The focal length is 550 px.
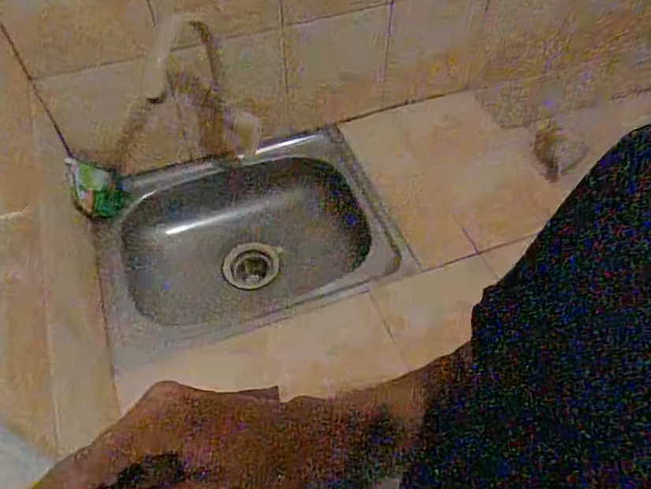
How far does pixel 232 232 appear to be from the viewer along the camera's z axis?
3.499ft

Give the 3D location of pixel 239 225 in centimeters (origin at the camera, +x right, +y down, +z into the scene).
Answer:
(-16.7, -3.7, 106.7)

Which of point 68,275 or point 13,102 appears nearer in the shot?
point 13,102

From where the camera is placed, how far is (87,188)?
927 millimetres

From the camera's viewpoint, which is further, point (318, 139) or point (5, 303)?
point (318, 139)

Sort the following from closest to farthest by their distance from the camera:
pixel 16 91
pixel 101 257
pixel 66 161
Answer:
pixel 16 91, pixel 66 161, pixel 101 257

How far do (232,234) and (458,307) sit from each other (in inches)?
17.74

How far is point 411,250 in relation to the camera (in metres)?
0.923

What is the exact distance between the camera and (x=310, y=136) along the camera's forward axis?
106.0 centimetres

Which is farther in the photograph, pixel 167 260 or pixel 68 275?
pixel 167 260

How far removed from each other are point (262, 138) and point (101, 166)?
0.291 meters

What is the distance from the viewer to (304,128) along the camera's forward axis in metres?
1.038

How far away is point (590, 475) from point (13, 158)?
884mm

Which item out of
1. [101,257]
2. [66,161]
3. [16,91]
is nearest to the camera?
[16,91]

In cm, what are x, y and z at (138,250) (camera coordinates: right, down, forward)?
(-34.5, 1.1, 101.9)

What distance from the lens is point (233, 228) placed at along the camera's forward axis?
106.7 centimetres

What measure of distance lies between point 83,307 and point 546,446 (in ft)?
2.522

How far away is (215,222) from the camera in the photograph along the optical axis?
1054 mm

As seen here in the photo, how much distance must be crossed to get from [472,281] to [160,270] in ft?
1.868

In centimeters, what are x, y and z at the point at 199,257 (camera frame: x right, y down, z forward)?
(-24.4, 2.5, 106.3)

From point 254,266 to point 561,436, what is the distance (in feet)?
2.373

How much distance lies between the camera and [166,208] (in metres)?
1.017

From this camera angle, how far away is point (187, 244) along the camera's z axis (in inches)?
41.37
